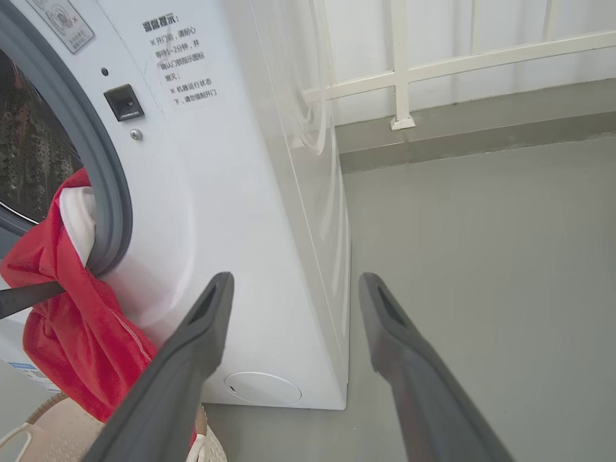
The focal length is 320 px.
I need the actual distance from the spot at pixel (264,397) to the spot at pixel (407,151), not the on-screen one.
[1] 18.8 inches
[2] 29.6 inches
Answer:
[2]
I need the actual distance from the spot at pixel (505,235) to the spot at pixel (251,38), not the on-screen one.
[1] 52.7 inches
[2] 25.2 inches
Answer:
[2]
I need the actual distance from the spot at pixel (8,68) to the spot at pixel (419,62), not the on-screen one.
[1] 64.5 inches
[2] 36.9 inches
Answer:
[2]
